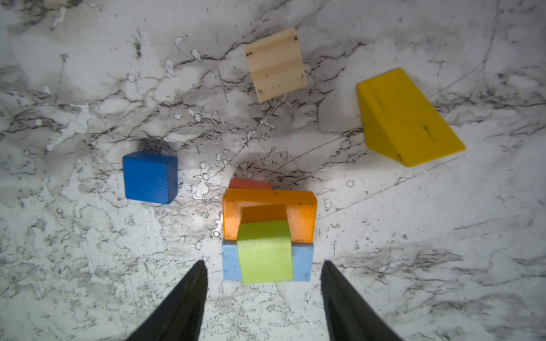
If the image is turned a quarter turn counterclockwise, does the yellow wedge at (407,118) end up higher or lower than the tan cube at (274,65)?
Higher.

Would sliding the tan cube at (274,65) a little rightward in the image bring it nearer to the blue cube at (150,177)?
No.

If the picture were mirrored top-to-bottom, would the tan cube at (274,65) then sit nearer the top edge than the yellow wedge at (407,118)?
No.

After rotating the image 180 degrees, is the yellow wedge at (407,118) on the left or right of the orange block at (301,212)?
Left.

